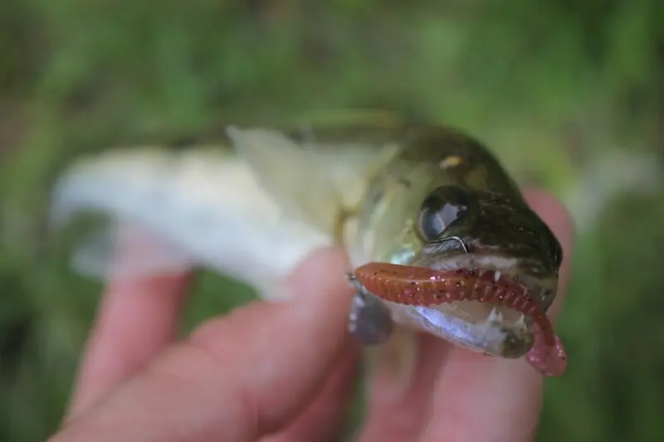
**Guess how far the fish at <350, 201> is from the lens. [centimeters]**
26.7 centimeters.

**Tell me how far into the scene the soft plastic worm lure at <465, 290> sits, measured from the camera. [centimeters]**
18.7 centimeters.

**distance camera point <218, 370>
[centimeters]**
22.4 centimeters.

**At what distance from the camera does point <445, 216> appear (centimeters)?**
21.1 centimeters.

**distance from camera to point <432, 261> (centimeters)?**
20.3 centimeters.

